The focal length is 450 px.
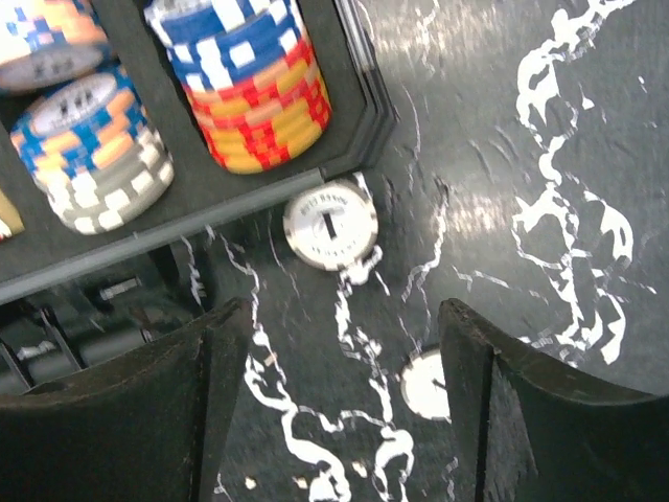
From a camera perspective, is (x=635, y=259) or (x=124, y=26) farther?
(x=635, y=259)

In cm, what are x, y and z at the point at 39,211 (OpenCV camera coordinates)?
(-9.1, -1.2, 14.5)

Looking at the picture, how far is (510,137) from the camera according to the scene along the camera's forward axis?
0.595 ft

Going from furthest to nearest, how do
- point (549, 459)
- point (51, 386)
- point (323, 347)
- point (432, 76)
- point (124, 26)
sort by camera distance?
point (323, 347) → point (432, 76) → point (124, 26) → point (51, 386) → point (549, 459)

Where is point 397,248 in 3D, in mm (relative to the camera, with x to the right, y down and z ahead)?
(28, -1, 199)

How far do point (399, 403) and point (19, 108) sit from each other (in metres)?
0.193

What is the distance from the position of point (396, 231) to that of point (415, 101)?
0.178ft

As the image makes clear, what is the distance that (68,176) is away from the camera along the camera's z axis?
129mm

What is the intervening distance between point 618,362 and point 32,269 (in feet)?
0.818

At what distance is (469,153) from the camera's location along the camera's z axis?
0.605ft

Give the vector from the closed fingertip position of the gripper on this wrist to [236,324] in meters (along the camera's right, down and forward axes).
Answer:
(-0.031, 0.003, -0.013)

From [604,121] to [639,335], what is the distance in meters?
0.105

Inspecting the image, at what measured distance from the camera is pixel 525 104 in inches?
6.96

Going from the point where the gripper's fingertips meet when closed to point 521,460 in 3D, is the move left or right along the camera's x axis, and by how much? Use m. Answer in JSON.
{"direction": "right", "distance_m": 0.028}

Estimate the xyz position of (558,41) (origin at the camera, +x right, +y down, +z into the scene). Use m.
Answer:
(0.087, -0.081, 0.169)

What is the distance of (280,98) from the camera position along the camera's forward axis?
123mm

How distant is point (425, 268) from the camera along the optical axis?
0.201m

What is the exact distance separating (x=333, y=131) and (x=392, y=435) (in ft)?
0.543

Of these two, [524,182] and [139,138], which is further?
[524,182]

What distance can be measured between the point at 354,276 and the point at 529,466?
140mm

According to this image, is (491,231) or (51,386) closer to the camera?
(51,386)

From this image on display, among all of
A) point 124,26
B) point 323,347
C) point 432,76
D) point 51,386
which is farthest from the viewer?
point 323,347

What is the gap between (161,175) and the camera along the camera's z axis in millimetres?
137

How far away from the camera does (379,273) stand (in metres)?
0.203

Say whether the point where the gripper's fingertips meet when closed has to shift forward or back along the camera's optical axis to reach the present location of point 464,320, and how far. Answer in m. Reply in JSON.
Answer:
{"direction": "back", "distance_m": 0.033}

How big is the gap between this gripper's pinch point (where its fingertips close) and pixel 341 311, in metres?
0.061

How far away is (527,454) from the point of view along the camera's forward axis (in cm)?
6.9
